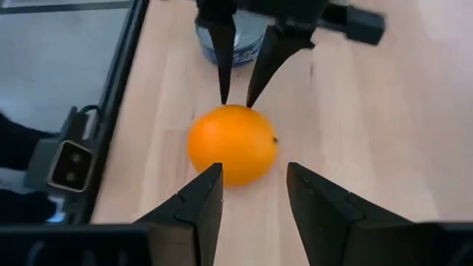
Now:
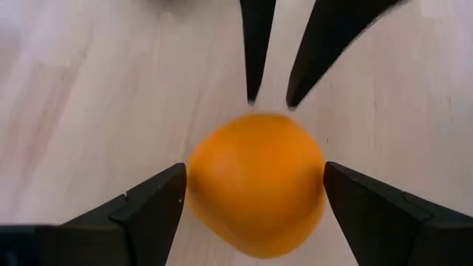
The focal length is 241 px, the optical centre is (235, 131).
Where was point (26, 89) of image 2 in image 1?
[164, 148]
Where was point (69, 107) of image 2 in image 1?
hidden
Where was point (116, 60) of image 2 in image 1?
hidden
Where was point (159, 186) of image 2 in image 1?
on the gripper
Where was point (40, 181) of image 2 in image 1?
hidden
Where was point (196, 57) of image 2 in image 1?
[269, 106]
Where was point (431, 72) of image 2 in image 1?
[452, 82]
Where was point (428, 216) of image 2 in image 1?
on the gripper
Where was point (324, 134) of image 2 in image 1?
[377, 144]
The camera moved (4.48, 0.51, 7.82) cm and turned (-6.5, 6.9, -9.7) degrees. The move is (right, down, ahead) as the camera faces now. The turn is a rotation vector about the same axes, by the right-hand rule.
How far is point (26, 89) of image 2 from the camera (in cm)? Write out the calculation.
Same point in image 1: (164, 148)
Lens distortion: small
Without the rotation = (164, 148) rotated by (6.5, -6.9, 9.7) degrees = (132, 106)
Parallax in x = 132 − 26 = 106 px
Pixels from centre = 132 − 235 = -103 px
Depth = (focal length × move right − pixels from centre × move ahead) / parallax = (241 × 4.48 − (-103) × 7.82) / 106 = (1079.68 − (-805.46)) / 106 = 1885.14 / 106 = 17.8 cm
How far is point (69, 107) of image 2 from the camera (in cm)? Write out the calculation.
Same point in image 1: hidden, so can't triangulate
Estimated depth ≈ 17.4 cm
